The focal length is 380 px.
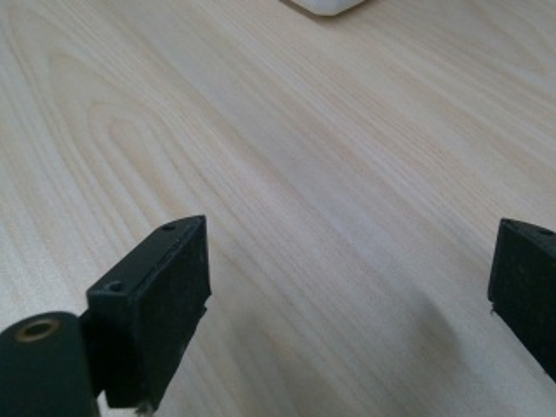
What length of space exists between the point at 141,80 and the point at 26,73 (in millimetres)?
48

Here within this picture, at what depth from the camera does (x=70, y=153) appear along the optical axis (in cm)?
14.8

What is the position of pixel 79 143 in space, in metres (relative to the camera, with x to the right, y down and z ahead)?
(-0.075, -0.025, 0.151)

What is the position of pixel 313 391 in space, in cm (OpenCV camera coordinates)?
(1.0, 5.1, 10.5)

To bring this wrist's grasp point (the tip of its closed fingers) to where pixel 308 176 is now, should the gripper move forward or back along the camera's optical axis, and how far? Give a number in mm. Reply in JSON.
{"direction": "forward", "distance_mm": 30}

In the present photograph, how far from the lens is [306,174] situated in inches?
5.56

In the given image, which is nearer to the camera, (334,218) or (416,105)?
(334,218)

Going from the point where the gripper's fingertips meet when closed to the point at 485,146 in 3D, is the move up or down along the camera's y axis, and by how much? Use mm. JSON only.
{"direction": "up", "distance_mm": 31}

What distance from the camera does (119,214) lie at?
13.5 centimetres

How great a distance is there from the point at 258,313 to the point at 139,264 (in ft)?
0.174

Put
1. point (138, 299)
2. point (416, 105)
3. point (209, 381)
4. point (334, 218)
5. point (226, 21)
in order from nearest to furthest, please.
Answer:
point (138, 299), point (209, 381), point (334, 218), point (416, 105), point (226, 21)

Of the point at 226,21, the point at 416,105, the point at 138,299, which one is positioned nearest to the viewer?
the point at 138,299

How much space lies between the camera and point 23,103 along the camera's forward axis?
6.34 inches

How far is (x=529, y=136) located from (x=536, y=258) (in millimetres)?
100

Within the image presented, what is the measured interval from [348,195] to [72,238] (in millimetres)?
95

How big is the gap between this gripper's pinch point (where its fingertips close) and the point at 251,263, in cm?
3.3

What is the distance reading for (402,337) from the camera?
11.1 centimetres

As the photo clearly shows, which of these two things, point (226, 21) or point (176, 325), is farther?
point (226, 21)

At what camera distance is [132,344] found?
0.065 metres

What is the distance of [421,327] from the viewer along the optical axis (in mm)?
112

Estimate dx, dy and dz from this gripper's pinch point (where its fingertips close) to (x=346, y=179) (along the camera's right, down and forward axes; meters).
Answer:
(0.007, -0.017, 0.029)

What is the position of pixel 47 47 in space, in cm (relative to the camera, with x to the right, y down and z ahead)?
(-10.2, -7.2, 17.8)

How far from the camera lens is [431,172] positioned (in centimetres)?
14.0

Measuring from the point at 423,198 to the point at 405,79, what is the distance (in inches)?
2.49

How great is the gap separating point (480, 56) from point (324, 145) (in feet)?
0.314

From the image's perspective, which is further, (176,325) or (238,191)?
(238,191)

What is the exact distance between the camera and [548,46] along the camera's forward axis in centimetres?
17.6
